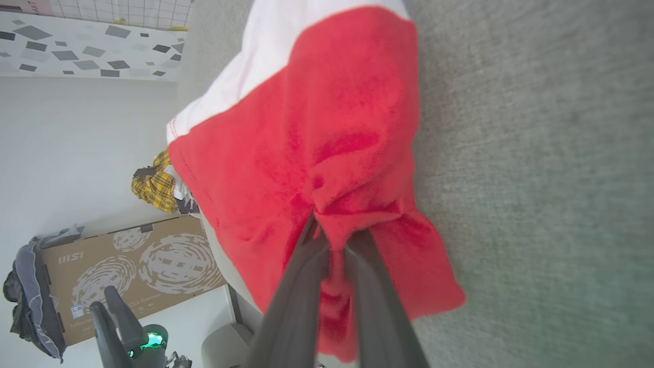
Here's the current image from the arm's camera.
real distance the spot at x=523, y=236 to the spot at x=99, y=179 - 74.5 in
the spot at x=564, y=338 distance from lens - 3.1 in
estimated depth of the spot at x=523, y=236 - 3.2 in
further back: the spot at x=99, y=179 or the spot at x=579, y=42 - the spot at x=99, y=179
